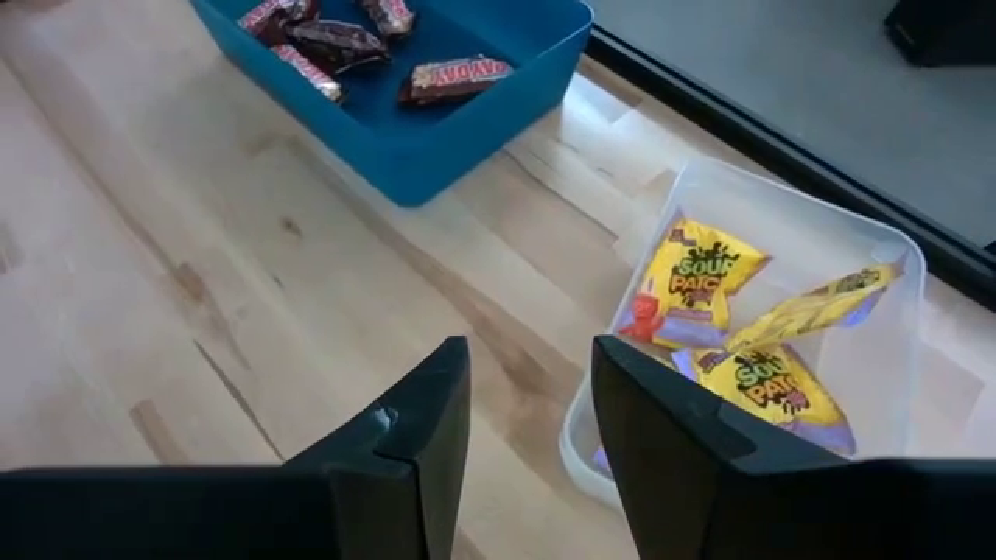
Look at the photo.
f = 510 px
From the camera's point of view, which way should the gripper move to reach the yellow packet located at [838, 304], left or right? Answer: right
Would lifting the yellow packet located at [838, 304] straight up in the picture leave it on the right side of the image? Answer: yes
